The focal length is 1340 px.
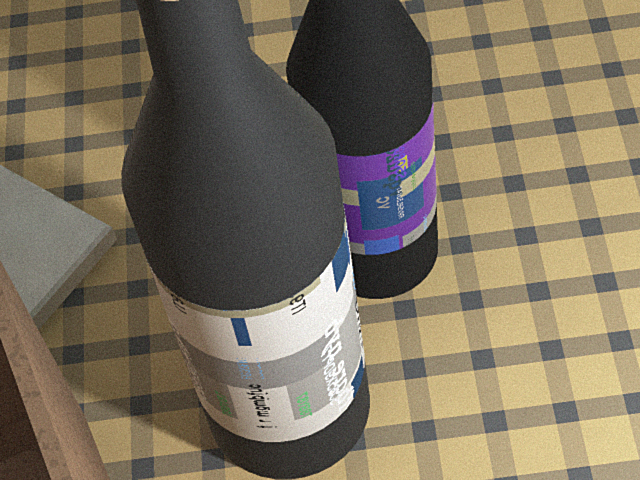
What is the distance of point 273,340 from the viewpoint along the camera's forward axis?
0.497 metres

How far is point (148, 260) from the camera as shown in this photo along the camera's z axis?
0.486 m

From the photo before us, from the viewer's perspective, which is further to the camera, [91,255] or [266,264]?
[91,255]

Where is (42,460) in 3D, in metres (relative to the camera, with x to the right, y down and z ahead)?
(-0.127, 0.101, 0.615)

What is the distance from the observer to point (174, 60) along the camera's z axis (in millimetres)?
400

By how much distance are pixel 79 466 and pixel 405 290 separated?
0.222 meters

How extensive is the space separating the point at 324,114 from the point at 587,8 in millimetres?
261

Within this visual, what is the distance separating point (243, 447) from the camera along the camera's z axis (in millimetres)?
582

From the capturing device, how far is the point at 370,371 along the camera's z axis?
24.71 inches

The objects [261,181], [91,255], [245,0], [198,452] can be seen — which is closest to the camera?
[261,181]

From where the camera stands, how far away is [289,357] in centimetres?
51.1

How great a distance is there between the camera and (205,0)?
38.3 cm

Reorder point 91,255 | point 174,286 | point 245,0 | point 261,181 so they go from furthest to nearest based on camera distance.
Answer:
1. point 245,0
2. point 91,255
3. point 174,286
4. point 261,181

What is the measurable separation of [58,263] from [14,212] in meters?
0.042

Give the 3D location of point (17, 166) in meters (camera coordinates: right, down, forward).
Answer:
(-0.161, -0.039, 0.715)

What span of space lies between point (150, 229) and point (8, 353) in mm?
64

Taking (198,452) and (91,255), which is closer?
(198,452)

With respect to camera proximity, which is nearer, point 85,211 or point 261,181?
point 261,181

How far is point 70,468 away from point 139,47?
0.369 meters

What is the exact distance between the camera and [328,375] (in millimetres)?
539

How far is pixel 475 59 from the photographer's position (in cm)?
72.6

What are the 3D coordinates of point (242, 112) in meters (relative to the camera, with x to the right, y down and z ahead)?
(-0.024, -0.040, 0.422)

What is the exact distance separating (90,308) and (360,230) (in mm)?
150
